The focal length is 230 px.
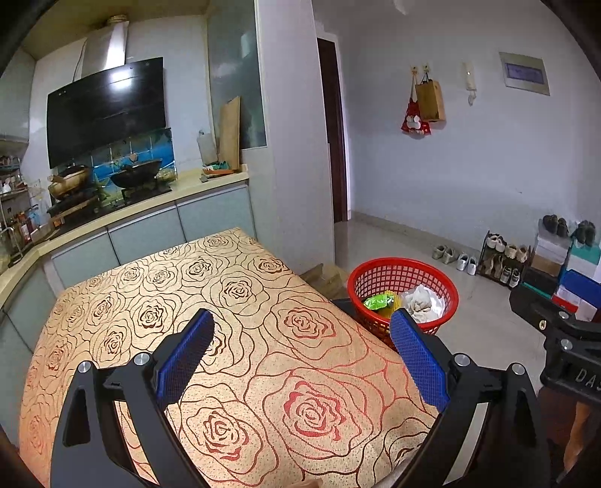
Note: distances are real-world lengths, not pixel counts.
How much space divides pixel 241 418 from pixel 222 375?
6.7cm

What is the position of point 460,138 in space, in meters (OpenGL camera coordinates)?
(1.219, 0.848, -1.302)

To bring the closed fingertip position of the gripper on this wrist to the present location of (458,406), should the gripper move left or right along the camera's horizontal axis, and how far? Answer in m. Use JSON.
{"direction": "right", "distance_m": 0.046}

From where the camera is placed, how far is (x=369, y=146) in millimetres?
2037

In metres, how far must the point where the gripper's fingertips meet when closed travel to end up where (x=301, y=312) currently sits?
0.219

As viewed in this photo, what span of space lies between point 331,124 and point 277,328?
221.1 cm

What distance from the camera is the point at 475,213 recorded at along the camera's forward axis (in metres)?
1.424

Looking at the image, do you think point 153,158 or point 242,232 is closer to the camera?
point 242,232

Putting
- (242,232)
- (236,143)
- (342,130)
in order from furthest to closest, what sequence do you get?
(342,130), (236,143), (242,232)

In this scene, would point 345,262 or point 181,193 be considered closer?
point 181,193

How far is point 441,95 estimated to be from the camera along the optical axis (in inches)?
48.89

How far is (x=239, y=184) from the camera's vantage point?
3.648 feet

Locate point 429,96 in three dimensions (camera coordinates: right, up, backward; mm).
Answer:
(973, 1156, -1264)

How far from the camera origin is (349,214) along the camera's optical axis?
2.561 m

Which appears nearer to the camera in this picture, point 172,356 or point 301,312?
point 172,356

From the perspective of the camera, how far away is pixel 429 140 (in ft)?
4.999

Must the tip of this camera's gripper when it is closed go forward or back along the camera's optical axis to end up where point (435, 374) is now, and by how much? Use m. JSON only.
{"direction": "back", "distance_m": 0.069}

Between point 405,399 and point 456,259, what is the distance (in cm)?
175.4

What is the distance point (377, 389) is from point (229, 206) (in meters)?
1.075

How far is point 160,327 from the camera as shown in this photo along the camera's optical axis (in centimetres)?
31.7

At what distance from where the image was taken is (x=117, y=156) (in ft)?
3.443

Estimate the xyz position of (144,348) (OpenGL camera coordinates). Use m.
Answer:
(-0.241, -0.153, -0.275)

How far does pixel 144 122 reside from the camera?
102.1 centimetres

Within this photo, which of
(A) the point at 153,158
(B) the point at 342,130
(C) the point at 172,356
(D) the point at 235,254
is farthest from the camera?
(B) the point at 342,130

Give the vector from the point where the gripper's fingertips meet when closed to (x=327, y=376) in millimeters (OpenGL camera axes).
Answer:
(31, -111, -105)

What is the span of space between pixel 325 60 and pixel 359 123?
30.31 inches

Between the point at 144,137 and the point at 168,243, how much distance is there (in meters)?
0.814
